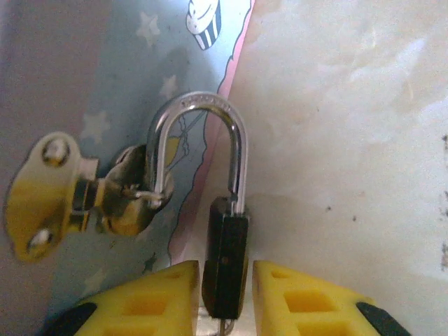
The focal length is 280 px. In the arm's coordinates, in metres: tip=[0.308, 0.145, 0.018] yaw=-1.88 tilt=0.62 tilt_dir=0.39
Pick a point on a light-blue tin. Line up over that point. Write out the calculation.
Light-blue tin: pixel (140, 63)
Where the gripper would land: (226, 274)
Offset right in the picture ≈ -0.003 m
Offset up in the picture ≈ 0.059 m
Picture right, in the arm's axes = (cos(yaw), sin(yaw)) = (cos(-1.88), sin(-1.88)) = (-0.304, -0.953)
Picture up, in the arm's axes = (-sin(yaw), cos(yaw)) = (0.953, -0.304)
Move = offset right × picture right + offset up × picture up = -0.003 × (-0.304, -0.953) + 0.059 × (0.953, -0.304) = (0.057, -0.015) m
Target = tip + move = (0.308, 0.145) + (0.057, -0.015) = (0.365, 0.130) m
Distance to move = √(0.057² + (-0.015)²) = 0.059 m
Lined up already (within 0.02 m)? 0.059 ≥ 0.02, so no
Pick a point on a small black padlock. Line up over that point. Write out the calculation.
Small black padlock: pixel (225, 259)
Where the gripper would land: (226, 274)
Offset right in the picture ≈ 0.006 m
Offset up in the picture ≈ 0.010 m
Picture right, in the arm's axes = (cos(yaw), sin(yaw)) = (cos(-1.88), sin(-1.88)) = (-0.304, -0.953)
Picture up, in the arm's axes = (-sin(yaw), cos(yaw)) = (0.953, -0.304)
Move = offset right × picture right + offset up × picture up = 0.006 × (-0.304, -0.953) + 0.010 × (0.953, -0.304) = (0.008, -0.009) m
Target = tip + move = (0.308, 0.145) + (0.008, -0.009) = (0.316, 0.136) m
Distance to move = √(0.008² + (-0.009)²) = 0.012 m
Lined up already (within 0.02 m)? 0.012 < 0.02, so yes
